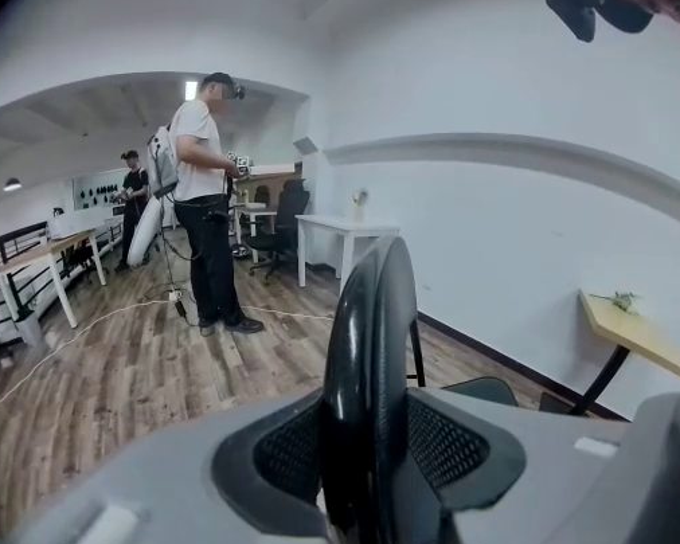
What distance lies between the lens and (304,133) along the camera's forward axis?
2.198 meters

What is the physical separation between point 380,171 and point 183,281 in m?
2.542

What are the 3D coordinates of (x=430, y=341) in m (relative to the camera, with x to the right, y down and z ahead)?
(0.704, 0.546, 1.423)

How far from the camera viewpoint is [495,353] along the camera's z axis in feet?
3.817

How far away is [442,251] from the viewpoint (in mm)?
1460

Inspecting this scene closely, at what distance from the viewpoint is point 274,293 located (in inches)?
80.70

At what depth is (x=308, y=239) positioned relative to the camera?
2639 millimetres

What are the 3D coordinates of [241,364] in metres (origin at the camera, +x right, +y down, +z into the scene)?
(-0.623, 0.559, 1.133)

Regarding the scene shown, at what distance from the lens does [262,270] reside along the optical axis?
263.2cm

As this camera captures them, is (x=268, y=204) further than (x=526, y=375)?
Yes

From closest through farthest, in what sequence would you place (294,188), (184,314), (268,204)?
(184,314), (294,188), (268,204)

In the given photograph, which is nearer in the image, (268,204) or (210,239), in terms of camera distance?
(210,239)

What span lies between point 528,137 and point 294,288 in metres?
2.322

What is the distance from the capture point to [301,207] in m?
2.356

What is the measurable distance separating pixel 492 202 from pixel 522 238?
31.2 cm

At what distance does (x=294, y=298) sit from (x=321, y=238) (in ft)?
3.305

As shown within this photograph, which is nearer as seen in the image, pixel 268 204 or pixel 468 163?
pixel 468 163

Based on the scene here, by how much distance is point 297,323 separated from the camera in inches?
63.14

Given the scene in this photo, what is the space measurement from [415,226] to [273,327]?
142.5 centimetres

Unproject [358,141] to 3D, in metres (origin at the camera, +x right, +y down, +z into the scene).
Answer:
(0.150, -1.278, 1.814)

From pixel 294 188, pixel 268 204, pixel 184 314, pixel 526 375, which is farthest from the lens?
pixel 268 204

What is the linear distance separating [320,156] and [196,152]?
1653mm

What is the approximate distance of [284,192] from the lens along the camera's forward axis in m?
2.551
